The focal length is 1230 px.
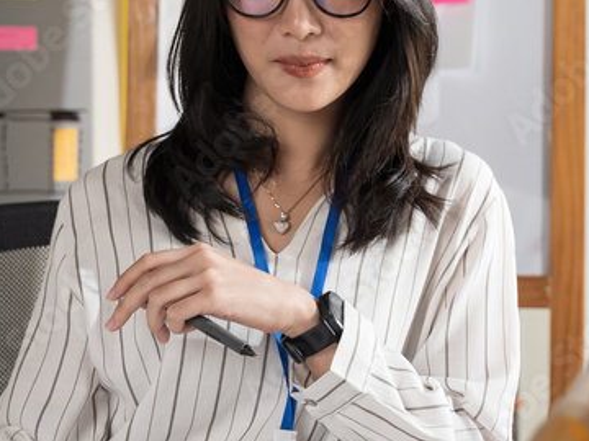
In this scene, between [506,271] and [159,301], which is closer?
[159,301]

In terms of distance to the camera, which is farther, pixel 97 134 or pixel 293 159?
pixel 97 134

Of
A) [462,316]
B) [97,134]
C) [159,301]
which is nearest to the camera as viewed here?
[159,301]

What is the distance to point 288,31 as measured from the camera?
59.4 inches

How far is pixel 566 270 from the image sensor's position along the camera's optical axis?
2.40 m

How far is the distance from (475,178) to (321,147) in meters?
0.21

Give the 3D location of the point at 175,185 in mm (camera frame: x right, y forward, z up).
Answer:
(-146, 1564, 45)

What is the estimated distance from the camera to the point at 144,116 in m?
2.42

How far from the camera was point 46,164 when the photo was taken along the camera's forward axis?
108 inches

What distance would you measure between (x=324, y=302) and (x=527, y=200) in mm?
1144

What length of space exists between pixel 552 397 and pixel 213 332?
4.50ft

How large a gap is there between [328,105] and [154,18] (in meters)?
0.87

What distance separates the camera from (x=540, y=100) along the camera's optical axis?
240cm

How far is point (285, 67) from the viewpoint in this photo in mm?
1531

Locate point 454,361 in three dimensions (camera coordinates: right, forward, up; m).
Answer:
(0.20, 1.53, -0.17)

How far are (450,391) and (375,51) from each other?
0.46 meters

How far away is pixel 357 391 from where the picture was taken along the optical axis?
1344 millimetres

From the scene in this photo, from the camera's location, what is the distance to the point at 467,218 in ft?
5.20

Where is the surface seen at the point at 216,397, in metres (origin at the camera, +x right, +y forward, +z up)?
(-0.09, 1.49, -0.21)

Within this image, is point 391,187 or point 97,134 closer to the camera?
point 391,187

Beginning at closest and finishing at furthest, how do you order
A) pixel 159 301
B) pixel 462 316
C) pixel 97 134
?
pixel 159 301 → pixel 462 316 → pixel 97 134

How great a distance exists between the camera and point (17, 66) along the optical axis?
2704 mm

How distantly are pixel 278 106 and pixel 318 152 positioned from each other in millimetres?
80
